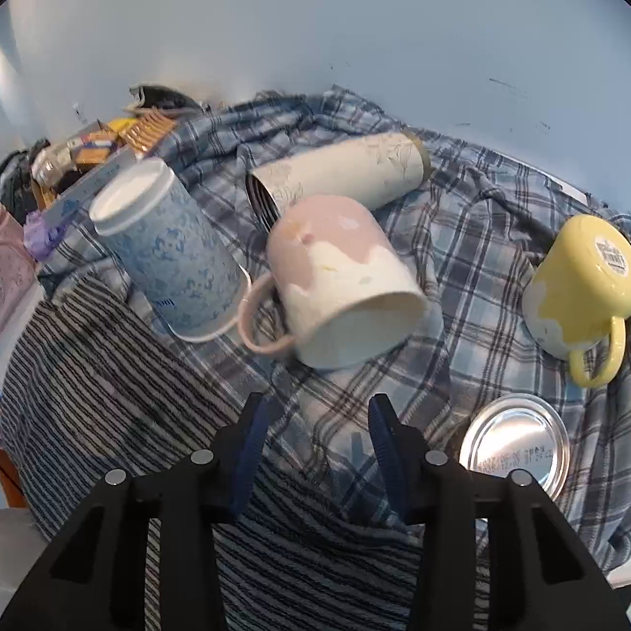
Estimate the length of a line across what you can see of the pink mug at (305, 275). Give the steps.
True size ≈ 10.5 cm
Edges: (272, 226), (363, 360)
Apparent size = √((363 - 272)² + (360 - 226)²) = 162 px
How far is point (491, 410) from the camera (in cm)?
11.6
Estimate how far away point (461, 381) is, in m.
0.190
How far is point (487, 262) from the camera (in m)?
0.230
